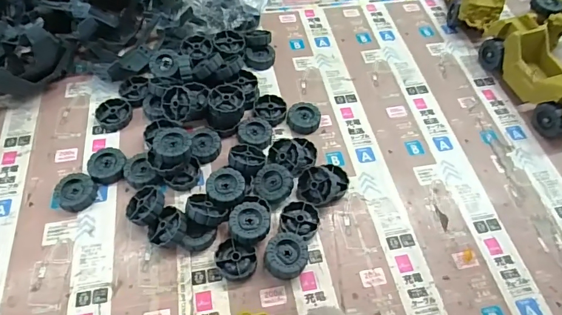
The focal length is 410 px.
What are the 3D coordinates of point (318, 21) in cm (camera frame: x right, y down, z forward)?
(5.4, -19.4, 58.4)

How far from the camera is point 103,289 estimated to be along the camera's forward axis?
14.46 inches

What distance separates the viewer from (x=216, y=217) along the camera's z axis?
38.2 cm

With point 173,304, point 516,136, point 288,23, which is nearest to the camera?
point 173,304

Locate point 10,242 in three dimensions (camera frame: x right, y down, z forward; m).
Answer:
(-0.260, 0.081, 0.393)

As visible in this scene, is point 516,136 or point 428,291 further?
point 516,136

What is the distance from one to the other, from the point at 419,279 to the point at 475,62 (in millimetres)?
320

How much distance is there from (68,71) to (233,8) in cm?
22.4

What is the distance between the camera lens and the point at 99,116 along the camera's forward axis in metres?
0.466

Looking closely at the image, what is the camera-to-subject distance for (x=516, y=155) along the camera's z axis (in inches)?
18.46

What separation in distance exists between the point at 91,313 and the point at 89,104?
245mm

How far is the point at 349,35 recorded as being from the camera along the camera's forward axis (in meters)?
0.573

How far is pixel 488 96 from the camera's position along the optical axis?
0.518m

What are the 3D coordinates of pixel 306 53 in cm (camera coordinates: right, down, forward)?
(3.4, -14.0, 55.0)

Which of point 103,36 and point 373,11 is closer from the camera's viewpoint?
point 103,36

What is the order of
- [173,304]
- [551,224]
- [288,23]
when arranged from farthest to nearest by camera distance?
[288,23]
[551,224]
[173,304]

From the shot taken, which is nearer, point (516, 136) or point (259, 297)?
point (259, 297)

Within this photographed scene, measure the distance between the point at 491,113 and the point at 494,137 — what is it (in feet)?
0.127

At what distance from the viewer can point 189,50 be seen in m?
0.506

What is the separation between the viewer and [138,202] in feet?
1.304

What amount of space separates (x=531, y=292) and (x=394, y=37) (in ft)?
1.176

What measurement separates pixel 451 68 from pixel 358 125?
0.168 meters

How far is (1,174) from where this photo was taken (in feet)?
1.426
